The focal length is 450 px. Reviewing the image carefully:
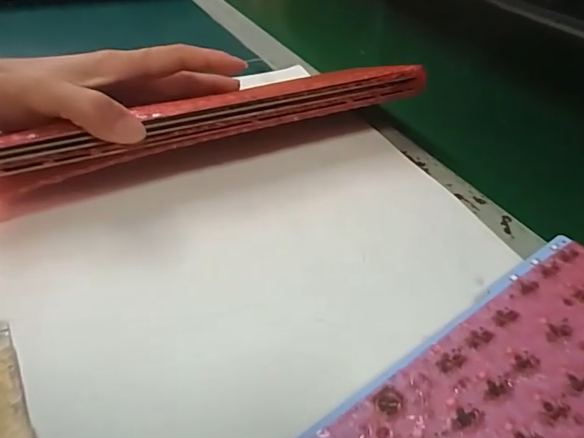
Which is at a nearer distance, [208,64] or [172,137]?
[172,137]

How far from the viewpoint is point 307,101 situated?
0.306 m

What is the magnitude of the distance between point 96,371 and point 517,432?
168mm

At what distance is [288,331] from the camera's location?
21.4 cm

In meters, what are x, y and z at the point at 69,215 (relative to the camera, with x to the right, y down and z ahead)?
(-0.128, -0.002, 0.283)

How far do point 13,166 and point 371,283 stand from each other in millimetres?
197

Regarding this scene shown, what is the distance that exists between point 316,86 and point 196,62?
80 millimetres

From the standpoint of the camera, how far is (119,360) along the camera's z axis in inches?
7.96

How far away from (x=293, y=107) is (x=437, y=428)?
0.705 ft

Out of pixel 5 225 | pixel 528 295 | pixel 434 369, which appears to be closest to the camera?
pixel 434 369

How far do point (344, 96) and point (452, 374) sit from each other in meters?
0.207

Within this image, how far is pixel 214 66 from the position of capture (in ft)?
1.036

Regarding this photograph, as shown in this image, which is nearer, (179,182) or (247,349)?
(247,349)

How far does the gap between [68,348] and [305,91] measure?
202mm

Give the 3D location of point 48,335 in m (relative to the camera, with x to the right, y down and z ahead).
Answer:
(-0.107, 0.052, 0.214)

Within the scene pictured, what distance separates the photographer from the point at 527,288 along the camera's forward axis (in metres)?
0.202

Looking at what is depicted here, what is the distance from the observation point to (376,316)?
219mm

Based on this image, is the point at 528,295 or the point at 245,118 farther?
the point at 245,118

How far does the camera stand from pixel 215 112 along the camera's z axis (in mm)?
287

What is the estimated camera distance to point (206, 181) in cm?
30.7

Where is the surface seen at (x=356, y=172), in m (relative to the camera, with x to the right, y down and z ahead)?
(0.046, -0.032, 0.312)

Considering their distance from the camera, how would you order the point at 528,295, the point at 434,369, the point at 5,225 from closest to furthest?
the point at 434,369 < the point at 528,295 < the point at 5,225

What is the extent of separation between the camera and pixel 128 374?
0.197m
